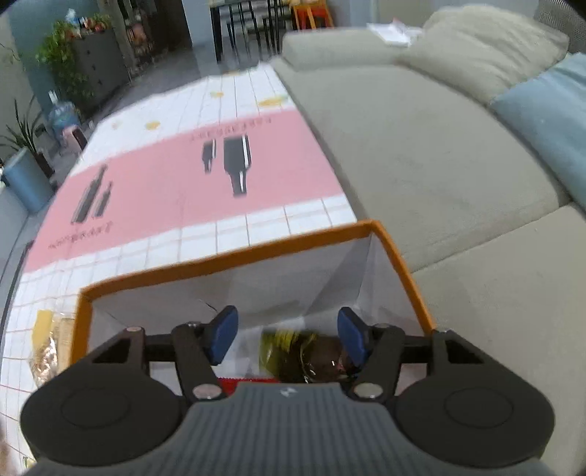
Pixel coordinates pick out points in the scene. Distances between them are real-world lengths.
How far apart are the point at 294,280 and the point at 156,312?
4.16 inches

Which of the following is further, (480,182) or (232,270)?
(480,182)

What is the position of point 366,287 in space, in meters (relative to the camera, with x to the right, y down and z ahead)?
(0.059, 0.030, 0.203)

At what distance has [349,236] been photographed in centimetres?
16.7

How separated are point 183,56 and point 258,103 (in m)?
4.029

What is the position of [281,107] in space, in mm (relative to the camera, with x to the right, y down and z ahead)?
(-17, -294, 525)

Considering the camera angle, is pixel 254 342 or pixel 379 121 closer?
pixel 254 342

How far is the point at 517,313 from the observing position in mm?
213

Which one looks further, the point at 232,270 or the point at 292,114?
the point at 292,114

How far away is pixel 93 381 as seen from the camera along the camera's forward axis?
50 mm

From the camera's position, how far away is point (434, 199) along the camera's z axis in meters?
0.327

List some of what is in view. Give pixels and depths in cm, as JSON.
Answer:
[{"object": "grey-green sofa", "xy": [421, 164], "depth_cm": 36.8}]

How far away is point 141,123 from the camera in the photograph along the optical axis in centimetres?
60.2

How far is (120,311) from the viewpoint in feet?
0.571

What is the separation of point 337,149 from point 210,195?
0.683ft

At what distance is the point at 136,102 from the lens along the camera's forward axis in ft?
6.844

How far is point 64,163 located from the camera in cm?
152.2

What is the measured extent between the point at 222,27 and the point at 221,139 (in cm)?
350.8
